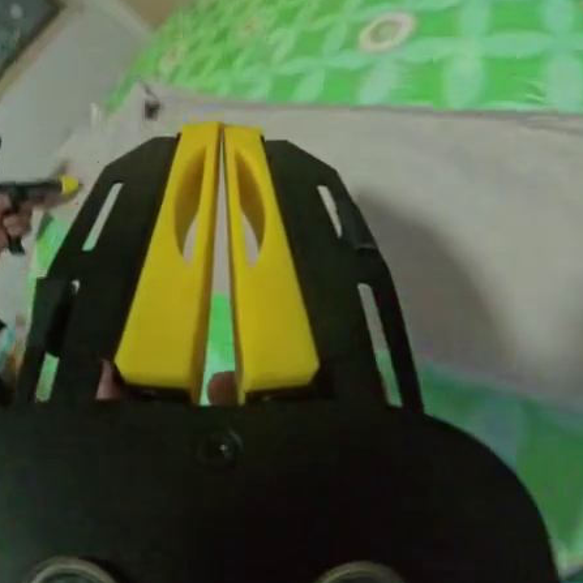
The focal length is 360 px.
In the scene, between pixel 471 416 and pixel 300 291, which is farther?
pixel 471 416

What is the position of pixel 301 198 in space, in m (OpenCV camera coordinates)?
(0.003, -0.024, 0.093)

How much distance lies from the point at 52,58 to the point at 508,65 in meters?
2.392

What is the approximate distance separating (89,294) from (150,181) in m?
0.036

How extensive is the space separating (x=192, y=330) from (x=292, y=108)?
272 millimetres

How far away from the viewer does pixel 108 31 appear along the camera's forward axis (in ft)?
5.819

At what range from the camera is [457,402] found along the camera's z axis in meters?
0.164

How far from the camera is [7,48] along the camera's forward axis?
1.303m

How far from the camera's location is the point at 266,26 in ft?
1.315

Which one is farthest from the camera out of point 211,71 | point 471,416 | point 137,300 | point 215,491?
point 211,71

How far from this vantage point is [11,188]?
445mm

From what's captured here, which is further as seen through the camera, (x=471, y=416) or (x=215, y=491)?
(x=471, y=416)

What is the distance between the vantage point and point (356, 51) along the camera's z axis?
28.8cm

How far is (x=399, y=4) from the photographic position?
27.6 cm

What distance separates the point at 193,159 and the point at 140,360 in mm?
60

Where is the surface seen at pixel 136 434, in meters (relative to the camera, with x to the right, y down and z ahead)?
(-0.022, 0.023, 0.052)

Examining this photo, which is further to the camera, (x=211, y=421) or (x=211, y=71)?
(x=211, y=71)

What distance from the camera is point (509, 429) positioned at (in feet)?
0.489

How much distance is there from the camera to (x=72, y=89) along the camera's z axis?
1.699m

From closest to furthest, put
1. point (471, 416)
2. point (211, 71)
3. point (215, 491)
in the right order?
point (215, 491) → point (471, 416) → point (211, 71)

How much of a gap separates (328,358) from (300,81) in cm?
32.7

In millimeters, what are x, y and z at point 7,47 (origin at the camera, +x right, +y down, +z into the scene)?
(-1604, -1273, 1301)
